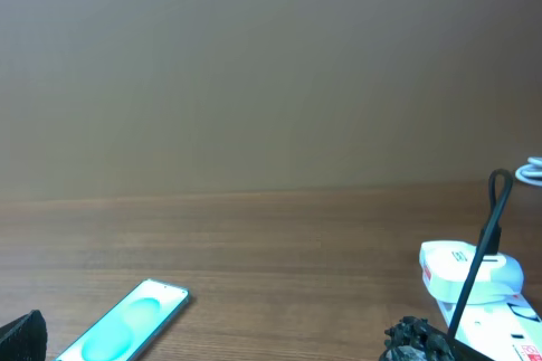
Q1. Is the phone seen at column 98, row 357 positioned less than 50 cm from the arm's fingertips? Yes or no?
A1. Yes

